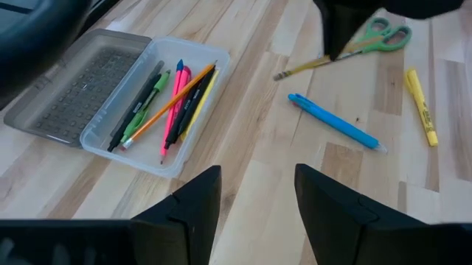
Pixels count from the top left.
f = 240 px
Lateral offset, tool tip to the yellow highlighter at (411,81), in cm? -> right by 25 cm
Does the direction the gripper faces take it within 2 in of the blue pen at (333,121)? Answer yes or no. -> no
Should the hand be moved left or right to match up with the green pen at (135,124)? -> left
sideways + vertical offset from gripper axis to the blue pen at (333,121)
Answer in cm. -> right by 12 cm / down by 4 cm
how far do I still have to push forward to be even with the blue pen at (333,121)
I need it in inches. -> around 8 in
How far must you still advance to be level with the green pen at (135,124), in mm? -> around 223 mm
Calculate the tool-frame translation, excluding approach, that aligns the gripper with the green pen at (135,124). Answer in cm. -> left by 16 cm / down by 5 cm
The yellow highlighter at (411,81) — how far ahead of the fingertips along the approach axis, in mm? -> around 265 mm
